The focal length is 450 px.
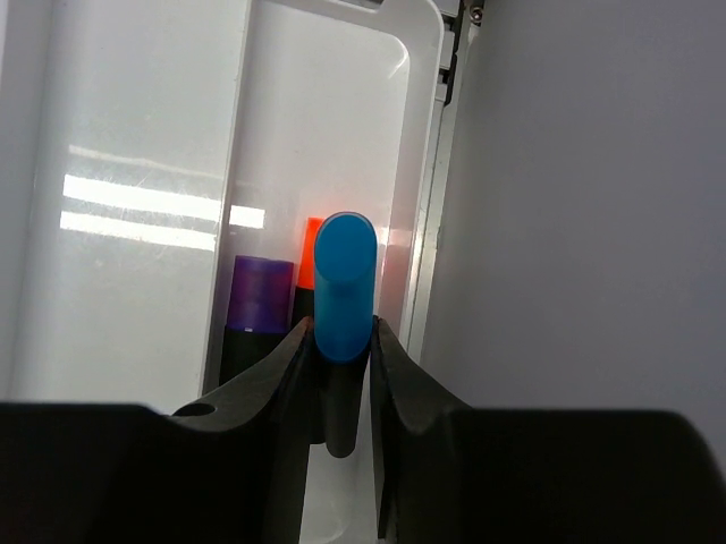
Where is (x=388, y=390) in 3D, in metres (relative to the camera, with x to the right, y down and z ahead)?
(0.005, 0.022, 0.087)

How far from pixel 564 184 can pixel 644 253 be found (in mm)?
47

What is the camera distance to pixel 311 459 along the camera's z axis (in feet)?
0.72

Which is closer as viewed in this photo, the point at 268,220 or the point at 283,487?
the point at 283,487

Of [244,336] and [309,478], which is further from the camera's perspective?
[309,478]

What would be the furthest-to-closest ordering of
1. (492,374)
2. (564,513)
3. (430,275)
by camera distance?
1. (430,275)
2. (492,374)
3. (564,513)

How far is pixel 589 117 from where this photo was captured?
15.4 centimetres

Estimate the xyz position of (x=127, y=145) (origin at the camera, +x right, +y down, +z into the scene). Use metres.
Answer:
(-0.103, -0.058, 0.192)

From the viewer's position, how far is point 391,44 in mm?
218

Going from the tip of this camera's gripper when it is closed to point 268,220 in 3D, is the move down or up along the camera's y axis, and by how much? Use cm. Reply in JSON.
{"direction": "up", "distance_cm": 4.4}

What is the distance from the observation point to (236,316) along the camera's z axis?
196 mm

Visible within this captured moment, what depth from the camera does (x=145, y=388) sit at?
20.0 centimetres

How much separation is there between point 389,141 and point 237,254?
93 mm

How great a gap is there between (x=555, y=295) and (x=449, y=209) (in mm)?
105

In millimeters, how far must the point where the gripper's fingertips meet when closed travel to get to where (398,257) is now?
75

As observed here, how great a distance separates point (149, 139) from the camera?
194 millimetres

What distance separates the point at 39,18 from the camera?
181mm

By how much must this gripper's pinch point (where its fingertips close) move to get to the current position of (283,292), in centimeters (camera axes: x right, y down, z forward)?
(-3.0, -1.0, 5.2)

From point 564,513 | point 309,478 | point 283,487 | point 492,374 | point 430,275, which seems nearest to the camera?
point 564,513

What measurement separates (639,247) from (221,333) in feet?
0.55

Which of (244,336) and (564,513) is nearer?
(564,513)

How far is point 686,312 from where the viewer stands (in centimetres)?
11.1

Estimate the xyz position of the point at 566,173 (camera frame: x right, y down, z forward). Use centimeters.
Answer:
(7.4, -3.8, 16.2)

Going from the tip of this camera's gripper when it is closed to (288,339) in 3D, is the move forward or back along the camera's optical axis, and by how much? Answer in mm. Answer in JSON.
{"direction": "back", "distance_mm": 29}

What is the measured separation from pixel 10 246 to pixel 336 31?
173 millimetres

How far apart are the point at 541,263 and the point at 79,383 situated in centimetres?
20.1

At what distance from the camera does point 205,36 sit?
197 millimetres
